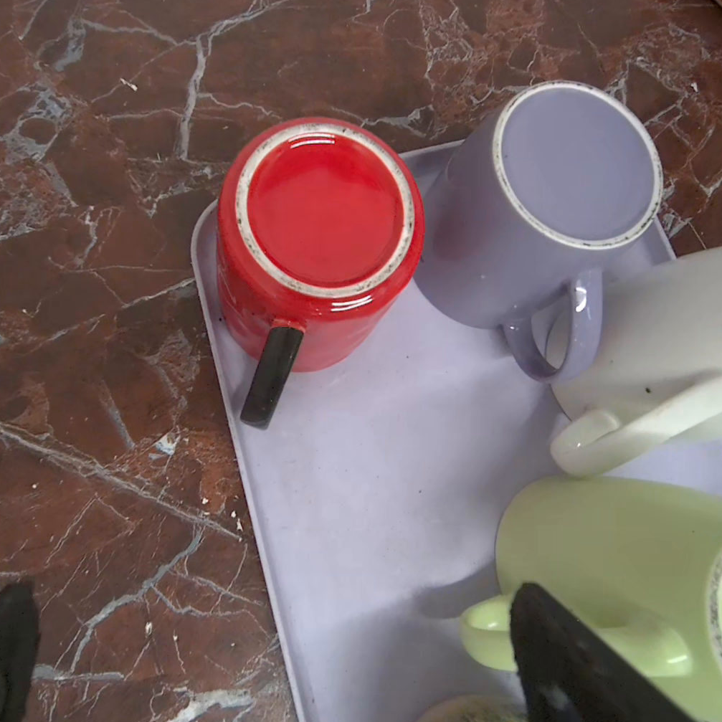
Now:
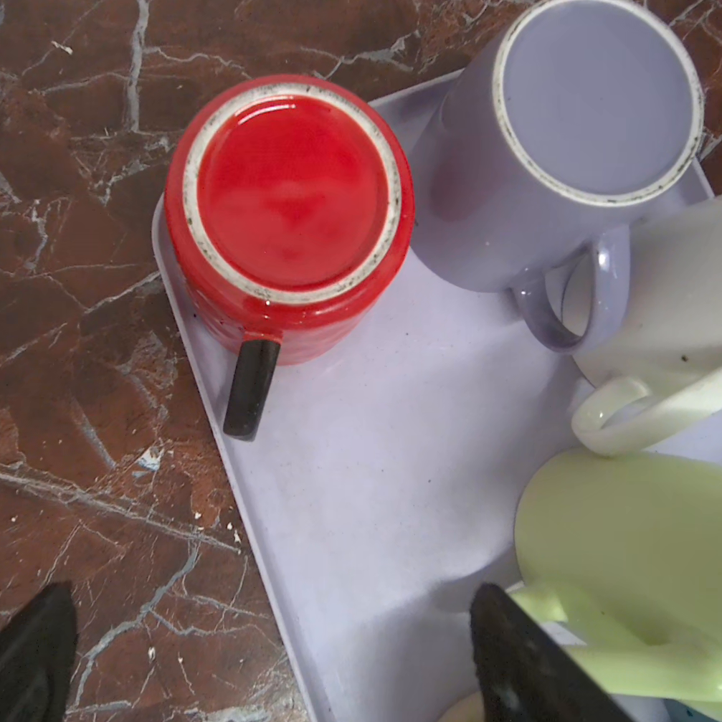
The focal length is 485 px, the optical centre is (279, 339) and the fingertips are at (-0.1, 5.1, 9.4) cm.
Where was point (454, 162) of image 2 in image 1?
[457, 210]
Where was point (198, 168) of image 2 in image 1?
[250, 180]
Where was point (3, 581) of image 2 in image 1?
[17, 543]
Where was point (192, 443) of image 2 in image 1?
[206, 433]
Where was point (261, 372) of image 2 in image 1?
[283, 358]
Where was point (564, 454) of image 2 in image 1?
[542, 480]
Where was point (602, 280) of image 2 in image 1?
[578, 319]
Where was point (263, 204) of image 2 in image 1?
[301, 214]
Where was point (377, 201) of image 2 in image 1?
[394, 223]
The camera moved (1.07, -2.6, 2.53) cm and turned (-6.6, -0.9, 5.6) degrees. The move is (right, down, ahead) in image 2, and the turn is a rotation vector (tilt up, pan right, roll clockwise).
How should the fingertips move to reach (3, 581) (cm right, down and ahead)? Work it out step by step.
Same point in image 1: (17, 543)
Lens distortion: small
Corrected for the turn = (17, 543) rotated by (6.6, 0.9, -5.6) degrees = (55, 501)
Parallax in y = 501 - 581 = -80 px
Pixels from centre = 501 - 339 = 162 px
Depth = (focal length * move down - pixels from centre * move ahead) / parallax = (485 * (-2.6) - 162 * 2.53) / (-80) = (-1261 - 409.86) / (-80) = -1670.86 / (-80) = 20.9 cm
Right of the camera ≈ -12.0 cm
Down from the camera ≈ 9.8 cm
Offset = (right, down, depth) - fingertips = (-12.0, 9.8, 20.9) - (-0.1, 5.1, 9.4) = (-11.9, 4.7, 11.5) cm
Is that point where the fingertips would close? no
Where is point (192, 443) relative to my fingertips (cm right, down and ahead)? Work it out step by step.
Same point in image 1: (206, 433)
Lens distortion: small
Corrected for the turn = (206, 433) rotated by (6.6, 0.9, -5.6) degrees = (222, 382)
Parallax in y = 382 - 443 = -61 px
Pixels from centre = 382 - 339 = 43 px
Depth = (focal length * move down - pixels from centre * move ahead) / parallax = (485 * (-2.6) - 43 * 2.53) / (-61) = (-1261 - 108.79) / (-61) = -1369.79 / (-61) = 22.5 cm
Right of the camera ≈ -4.0 cm
Down from the camera ≈ 4.5 cm
Offset = (right, down, depth) - fingertips = (-4.0, 4.5, 22.5) - (-0.1, 5.1, 9.4) = (-3.9, -0.6, 13.1) cm
Is that point where the fingertips would close? no
